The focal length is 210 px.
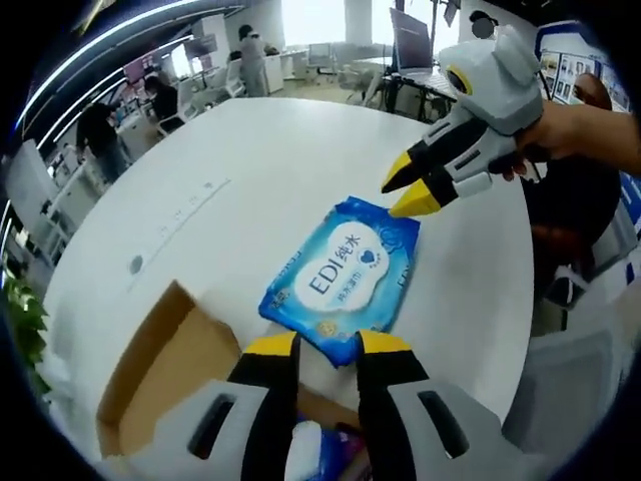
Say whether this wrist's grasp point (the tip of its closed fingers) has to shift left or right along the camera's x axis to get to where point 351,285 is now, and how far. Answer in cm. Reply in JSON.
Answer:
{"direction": "right", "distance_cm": 2.4}

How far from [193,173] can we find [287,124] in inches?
10.69

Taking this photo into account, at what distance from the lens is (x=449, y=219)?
28.8 cm

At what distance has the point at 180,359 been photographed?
169 mm

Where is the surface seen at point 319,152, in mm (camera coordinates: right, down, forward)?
(-17, -172, 400)

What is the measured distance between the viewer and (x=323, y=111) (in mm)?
543

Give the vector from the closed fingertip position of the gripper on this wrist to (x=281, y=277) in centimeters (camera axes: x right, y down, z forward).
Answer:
(-4.4, -1.2, 7.9)

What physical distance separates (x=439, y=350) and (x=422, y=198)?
6.40 inches

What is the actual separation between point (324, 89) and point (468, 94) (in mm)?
3838

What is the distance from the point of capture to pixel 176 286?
0.19 metres

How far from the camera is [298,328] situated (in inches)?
6.81

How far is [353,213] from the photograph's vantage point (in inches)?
9.75

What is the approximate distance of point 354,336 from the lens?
0.17 metres

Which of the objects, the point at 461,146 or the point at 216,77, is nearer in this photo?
the point at 461,146

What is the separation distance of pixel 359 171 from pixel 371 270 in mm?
213

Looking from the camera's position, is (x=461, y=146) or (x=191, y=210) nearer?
(x=461, y=146)

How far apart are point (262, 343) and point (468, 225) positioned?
32.2cm

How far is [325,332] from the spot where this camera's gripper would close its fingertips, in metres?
0.06

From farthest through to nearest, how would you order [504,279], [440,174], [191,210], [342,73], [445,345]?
[342,73] > [191,210] > [504,279] > [445,345] > [440,174]

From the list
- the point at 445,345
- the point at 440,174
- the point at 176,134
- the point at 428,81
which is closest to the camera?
the point at 440,174

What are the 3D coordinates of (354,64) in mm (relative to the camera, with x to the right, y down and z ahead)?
(267, -1822, 1653)

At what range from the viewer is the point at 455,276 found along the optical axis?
9.23 inches

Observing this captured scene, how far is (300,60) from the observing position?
3219mm

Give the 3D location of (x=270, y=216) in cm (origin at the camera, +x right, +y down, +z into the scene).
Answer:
(-8.5, -3.2, 30.5)

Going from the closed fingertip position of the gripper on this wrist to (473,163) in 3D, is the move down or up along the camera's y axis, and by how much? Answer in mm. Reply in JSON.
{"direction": "up", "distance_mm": 107}

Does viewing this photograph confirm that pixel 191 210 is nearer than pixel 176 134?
Yes

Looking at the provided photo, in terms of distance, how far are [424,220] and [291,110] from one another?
0.53 m
